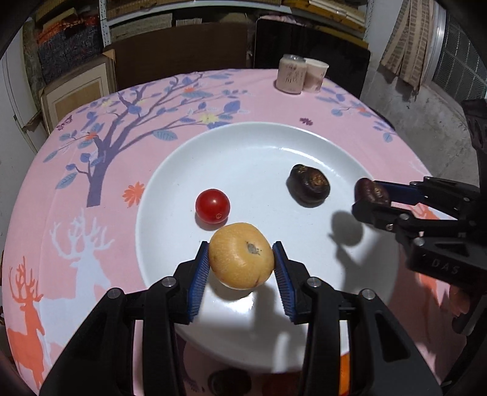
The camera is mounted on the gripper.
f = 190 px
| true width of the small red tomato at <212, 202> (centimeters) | 3 |
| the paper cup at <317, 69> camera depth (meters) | 0.34 |
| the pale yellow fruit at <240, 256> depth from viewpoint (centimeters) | 10 |
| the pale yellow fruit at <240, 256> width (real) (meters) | 0.04 |
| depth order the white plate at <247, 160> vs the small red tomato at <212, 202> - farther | white plate |
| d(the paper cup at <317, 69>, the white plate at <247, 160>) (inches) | 13 |
